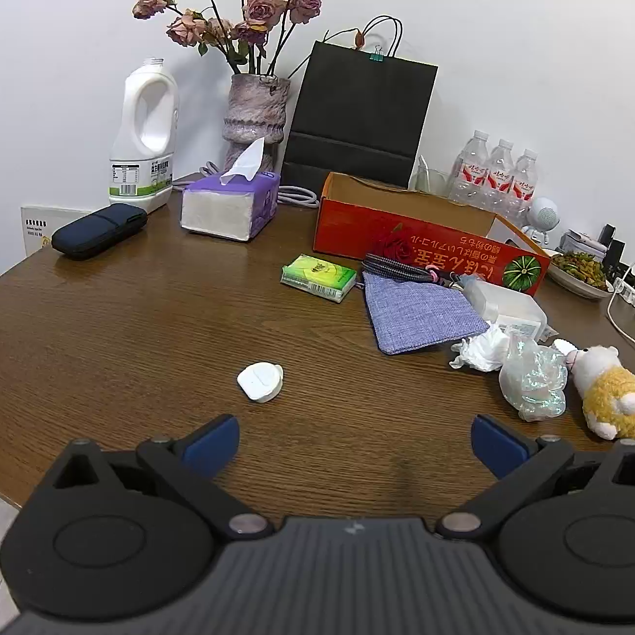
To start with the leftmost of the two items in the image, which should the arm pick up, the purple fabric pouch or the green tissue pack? the green tissue pack
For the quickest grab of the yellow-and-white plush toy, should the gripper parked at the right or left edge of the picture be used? right
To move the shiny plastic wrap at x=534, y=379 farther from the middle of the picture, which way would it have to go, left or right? right
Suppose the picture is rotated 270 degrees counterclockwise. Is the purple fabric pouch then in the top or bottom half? bottom
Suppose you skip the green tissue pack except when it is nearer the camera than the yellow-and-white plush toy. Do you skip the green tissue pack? yes
